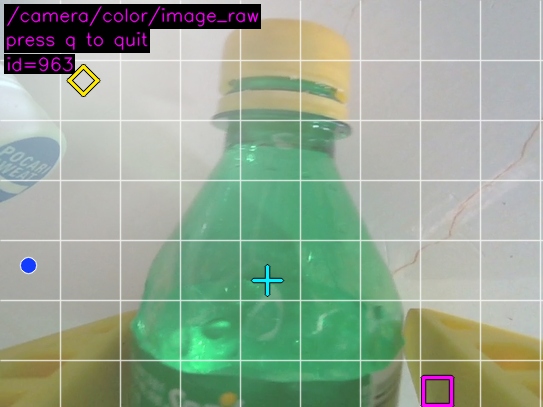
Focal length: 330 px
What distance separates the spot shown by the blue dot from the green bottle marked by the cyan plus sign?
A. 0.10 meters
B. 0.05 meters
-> A
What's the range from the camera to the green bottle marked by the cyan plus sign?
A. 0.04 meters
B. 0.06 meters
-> B
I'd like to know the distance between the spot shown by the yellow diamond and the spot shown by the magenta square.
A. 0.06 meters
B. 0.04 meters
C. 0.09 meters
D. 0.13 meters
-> D
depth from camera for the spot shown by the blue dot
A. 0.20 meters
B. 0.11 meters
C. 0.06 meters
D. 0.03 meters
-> B
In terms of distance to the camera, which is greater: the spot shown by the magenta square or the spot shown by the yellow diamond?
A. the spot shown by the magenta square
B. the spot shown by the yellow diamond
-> B
